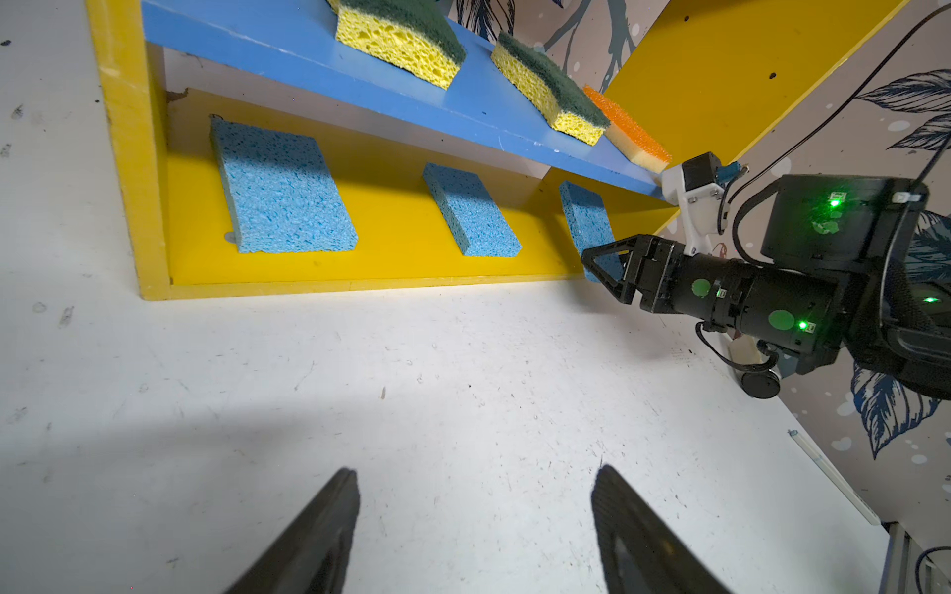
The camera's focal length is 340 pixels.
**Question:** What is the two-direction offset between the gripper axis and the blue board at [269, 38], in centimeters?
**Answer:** The in-plane displacement from the gripper axis to the blue board at [269, 38] amounts to 7.6 centimeters to the left and 11.1 centimeters up.

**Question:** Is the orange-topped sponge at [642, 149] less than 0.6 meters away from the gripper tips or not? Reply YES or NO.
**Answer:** YES

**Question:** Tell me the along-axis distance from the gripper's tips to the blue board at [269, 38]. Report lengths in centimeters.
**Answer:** The fingertips would come level with the blue board at [269, 38] after a forward move of 9.3 centimeters.

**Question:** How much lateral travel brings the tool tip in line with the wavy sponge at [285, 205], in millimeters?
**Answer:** In the left-right direction, the wavy sponge at [285, 205] is displaced from the claw by 131 millimeters to the left.

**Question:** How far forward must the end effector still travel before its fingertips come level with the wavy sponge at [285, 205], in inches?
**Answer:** Looking down the gripper's axis, the fingertips are behind the wavy sponge at [285, 205] by 7.0 inches.

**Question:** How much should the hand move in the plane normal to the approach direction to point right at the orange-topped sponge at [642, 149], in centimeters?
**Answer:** The sideways and vertical offset from the gripper's axis to the orange-topped sponge at [642, 149] is 17.9 centimeters to the right and 5.4 centimeters up.

